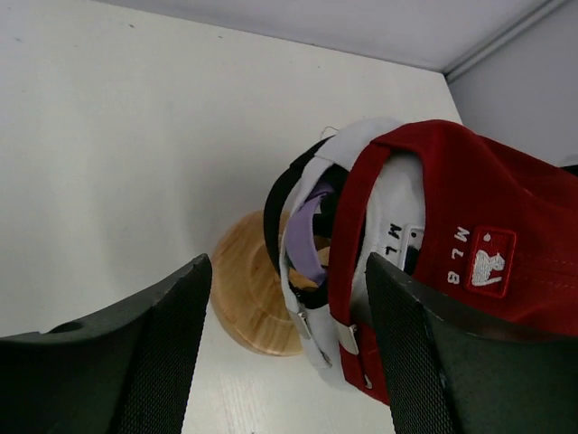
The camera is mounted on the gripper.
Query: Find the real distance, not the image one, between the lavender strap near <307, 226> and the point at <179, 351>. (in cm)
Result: around 12.1 cm
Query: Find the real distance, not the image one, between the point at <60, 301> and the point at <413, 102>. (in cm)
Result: around 62.3 cm
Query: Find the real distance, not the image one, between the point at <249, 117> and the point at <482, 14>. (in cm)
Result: around 49.6 cm
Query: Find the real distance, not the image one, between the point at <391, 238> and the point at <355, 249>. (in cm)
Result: around 2.1 cm
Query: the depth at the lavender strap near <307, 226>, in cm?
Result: around 21.3 cm
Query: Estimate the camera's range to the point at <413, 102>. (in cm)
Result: around 65.2 cm
